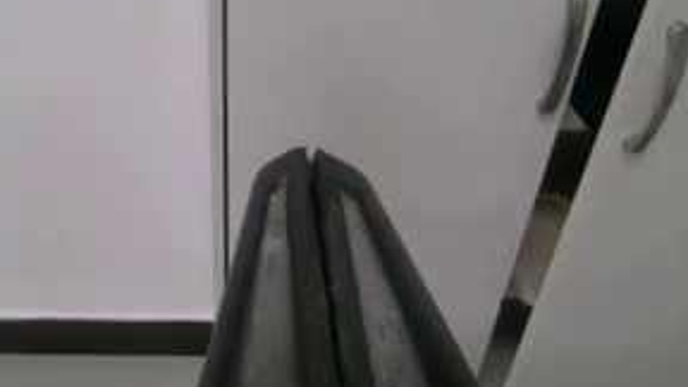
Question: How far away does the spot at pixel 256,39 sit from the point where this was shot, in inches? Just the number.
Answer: 20.4

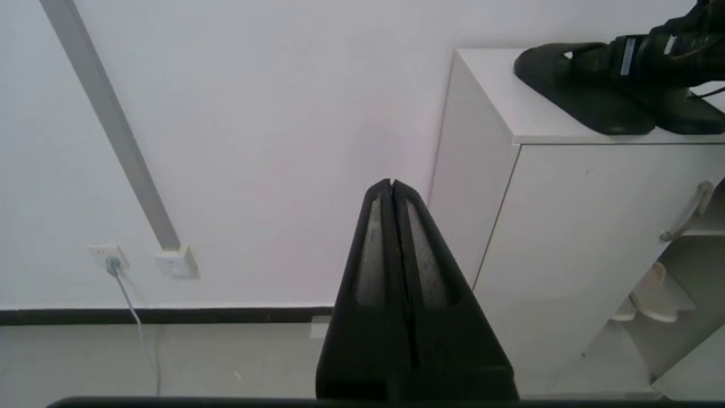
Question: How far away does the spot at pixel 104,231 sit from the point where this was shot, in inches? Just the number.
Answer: 32.9

